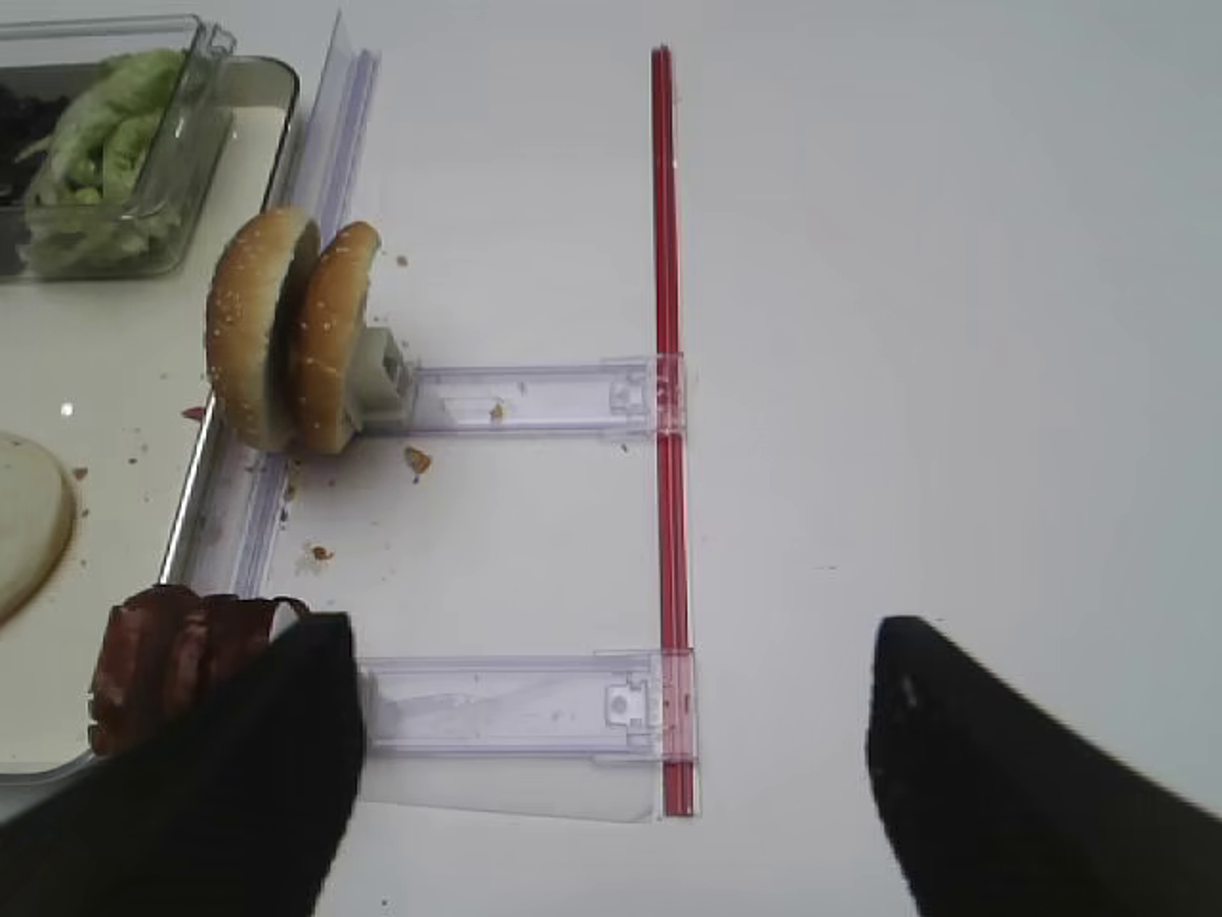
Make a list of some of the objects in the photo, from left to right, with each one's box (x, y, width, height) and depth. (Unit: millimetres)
- clear plastic container: [0, 15, 235, 266]; 451 mm
- round white bread: [0, 434, 74, 187]; 368 mm
- beige tray: [0, 59, 298, 726]; 414 mm
- green lettuce: [21, 50, 164, 223]; 449 mm
- round white bread: [204, 206, 117, 245]; 316 mm
- round white bread: [290, 222, 90, 233]; 321 mm
- red plastic strip: [651, 46, 44, 772]; 318 mm

